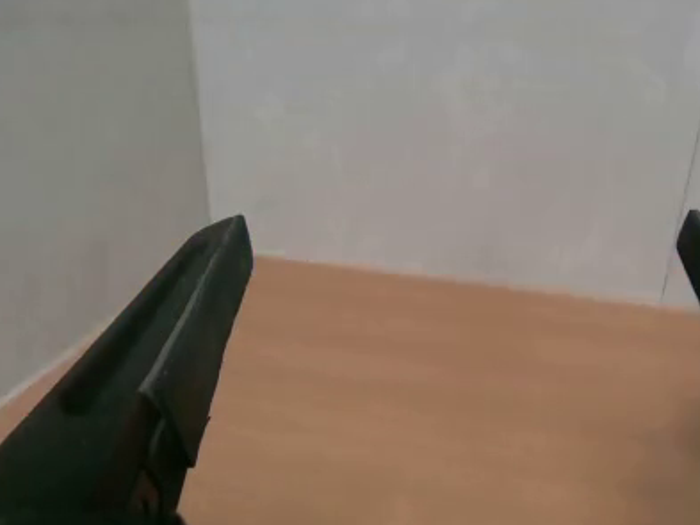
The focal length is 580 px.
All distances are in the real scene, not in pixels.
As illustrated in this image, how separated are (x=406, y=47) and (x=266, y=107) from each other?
0.254 m

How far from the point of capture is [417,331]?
2.631ft

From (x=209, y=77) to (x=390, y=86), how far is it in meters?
0.303

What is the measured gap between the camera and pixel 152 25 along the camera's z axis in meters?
0.883

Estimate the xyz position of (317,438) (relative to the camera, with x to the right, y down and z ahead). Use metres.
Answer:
(-0.031, 0.183, 0.615)

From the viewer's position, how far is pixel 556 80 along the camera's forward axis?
81.2 cm

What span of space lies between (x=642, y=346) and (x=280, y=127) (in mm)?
652

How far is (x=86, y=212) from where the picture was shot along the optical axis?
2.710 ft

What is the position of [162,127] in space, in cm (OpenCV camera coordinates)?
(-28.6, -21.2, 94.2)

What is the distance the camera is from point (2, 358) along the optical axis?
73.3 centimetres

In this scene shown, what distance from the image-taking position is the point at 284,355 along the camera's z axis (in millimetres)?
757

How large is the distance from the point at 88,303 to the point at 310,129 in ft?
1.371

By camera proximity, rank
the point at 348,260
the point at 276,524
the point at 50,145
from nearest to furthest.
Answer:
the point at 276,524 < the point at 50,145 < the point at 348,260

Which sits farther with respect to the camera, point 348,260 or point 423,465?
point 348,260

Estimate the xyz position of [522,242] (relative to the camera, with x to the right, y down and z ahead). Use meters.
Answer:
(0.286, -0.034, 0.929)

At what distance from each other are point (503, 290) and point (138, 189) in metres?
0.582

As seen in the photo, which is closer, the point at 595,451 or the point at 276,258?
the point at 595,451

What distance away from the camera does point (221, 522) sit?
20.64 inches

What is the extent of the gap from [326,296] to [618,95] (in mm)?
525

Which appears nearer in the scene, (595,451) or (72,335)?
(595,451)

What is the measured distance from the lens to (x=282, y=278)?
95.9 centimetres

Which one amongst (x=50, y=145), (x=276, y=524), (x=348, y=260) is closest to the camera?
(x=276, y=524)

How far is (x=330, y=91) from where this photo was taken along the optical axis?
3.024 feet
